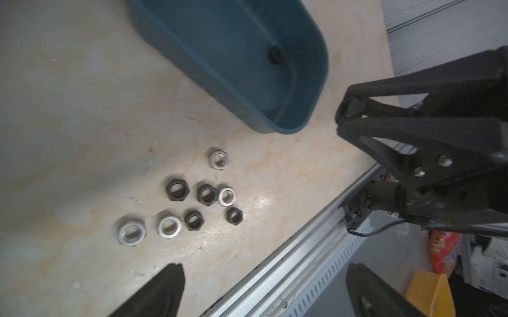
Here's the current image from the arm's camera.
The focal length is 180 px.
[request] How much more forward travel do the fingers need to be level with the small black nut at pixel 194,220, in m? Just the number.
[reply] 0.110
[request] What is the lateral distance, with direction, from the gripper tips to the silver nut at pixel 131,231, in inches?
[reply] left 5.5
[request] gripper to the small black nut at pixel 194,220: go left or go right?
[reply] left
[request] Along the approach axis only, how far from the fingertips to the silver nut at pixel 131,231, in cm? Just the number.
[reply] 8.0
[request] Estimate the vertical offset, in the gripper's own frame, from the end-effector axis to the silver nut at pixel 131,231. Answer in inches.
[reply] down 2.2
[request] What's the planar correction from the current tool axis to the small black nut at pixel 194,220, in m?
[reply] left 0.082, then down 0.069
